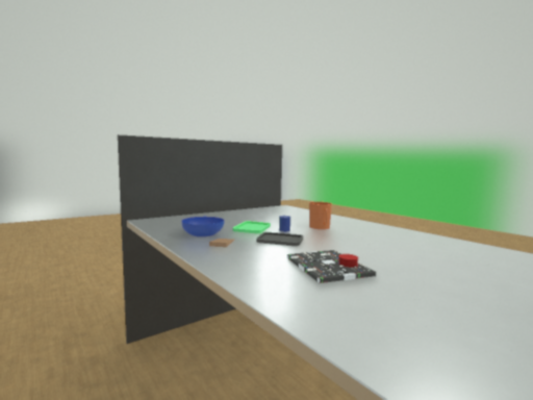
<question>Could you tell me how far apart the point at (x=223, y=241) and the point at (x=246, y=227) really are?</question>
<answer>0.262 metres.</answer>
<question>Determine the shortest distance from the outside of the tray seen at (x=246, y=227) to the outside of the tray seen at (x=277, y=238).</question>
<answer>0.035 metres.</answer>
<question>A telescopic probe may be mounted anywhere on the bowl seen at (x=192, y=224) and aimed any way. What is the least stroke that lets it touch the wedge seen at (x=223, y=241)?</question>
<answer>0.031 metres.</answer>
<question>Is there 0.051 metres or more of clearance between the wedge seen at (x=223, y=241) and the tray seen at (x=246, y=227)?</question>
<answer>Yep.</answer>
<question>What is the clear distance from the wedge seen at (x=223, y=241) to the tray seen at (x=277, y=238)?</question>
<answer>0.081 metres.</answer>
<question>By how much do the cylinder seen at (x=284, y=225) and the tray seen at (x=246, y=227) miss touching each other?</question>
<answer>0.053 metres.</answer>
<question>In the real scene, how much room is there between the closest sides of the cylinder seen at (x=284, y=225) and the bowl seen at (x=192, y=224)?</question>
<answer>0.228 metres.</answer>
